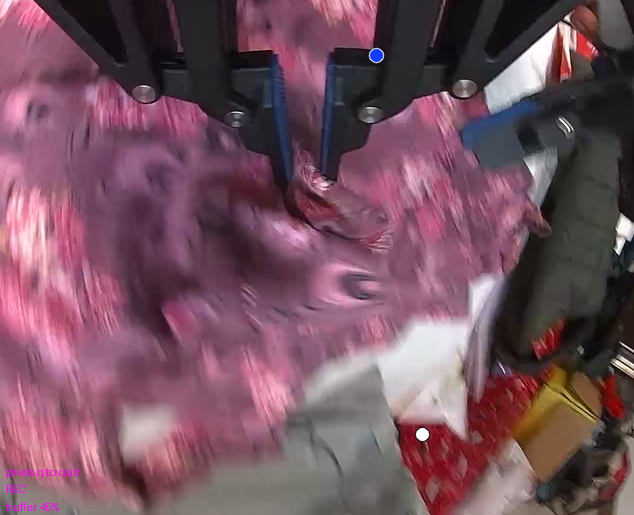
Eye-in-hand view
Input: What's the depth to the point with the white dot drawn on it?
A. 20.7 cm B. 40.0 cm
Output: B
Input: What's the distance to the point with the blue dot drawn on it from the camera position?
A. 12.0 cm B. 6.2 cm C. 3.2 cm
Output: B
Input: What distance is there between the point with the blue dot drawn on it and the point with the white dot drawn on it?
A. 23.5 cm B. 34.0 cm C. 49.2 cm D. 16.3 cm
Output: C
